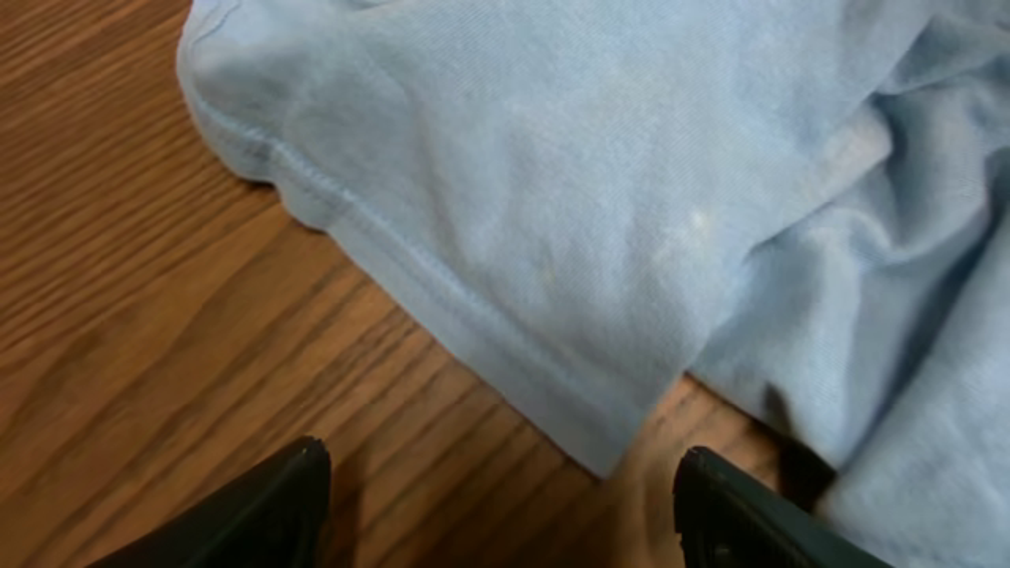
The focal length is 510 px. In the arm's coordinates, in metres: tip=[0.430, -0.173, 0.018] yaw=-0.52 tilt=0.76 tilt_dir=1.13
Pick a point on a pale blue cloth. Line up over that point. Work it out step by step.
Pale blue cloth: pixel (654, 188)
Where the gripper would land: (511, 463)
Gap right in the image ≈ 0.031 m
Gap up in the image ≈ 0.056 m
Image right, in the arm's axes = (cos(yaw), sin(yaw)) = (cos(-0.52), sin(-0.52)) = (0.868, -0.497)
Image up, in the arm's axes = (-sin(yaw), cos(yaw)) = (0.497, 0.868)
Move = gap right · image right + gap up · image up = 0.031 · (0.868, -0.497) + 0.056 · (0.497, 0.868) = (0.055, 0.033) m
Goal = tip + move = (0.430, -0.173) + (0.055, 0.033) = (0.485, -0.140) m
Length of the move = √(0.055² + 0.033²) = 0.064 m
Lined up before the move (within 0.02 m)? 0.064 ≥ 0.02, so no
